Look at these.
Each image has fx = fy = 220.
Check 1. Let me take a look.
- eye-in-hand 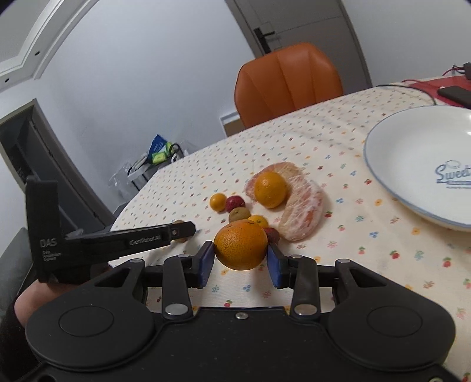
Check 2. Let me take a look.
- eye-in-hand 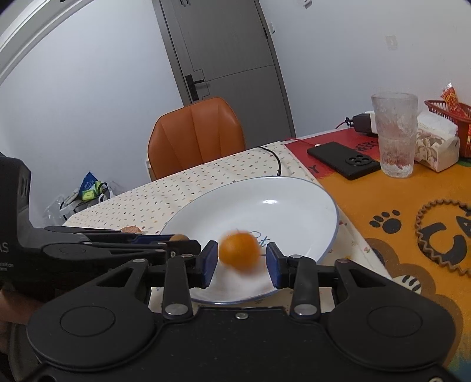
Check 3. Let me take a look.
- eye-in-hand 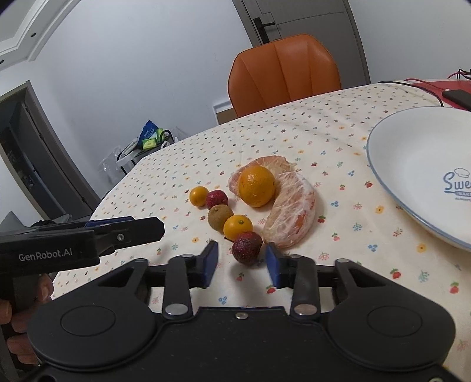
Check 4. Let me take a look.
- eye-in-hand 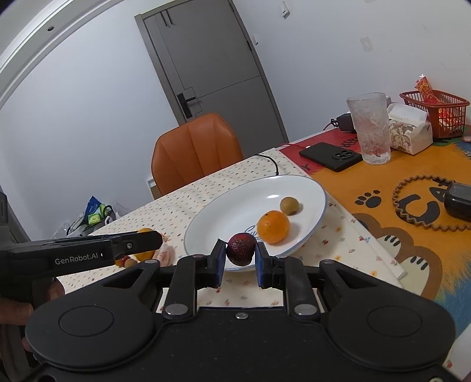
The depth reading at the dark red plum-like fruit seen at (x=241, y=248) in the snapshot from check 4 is 0.13 m.
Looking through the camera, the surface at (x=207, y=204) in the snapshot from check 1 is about 0.32 m away.
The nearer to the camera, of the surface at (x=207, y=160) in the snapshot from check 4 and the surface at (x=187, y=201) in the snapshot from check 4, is the surface at (x=187, y=201) in the snapshot from check 4.
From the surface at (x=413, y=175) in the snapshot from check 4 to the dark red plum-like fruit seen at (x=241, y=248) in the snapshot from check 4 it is 0.32 m.
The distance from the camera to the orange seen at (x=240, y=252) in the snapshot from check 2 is 0.17 m.
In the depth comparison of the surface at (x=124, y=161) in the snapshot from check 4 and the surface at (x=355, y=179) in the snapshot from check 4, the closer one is the surface at (x=355, y=179) in the snapshot from check 4.
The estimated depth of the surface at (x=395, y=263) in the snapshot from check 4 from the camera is 0.17 m.
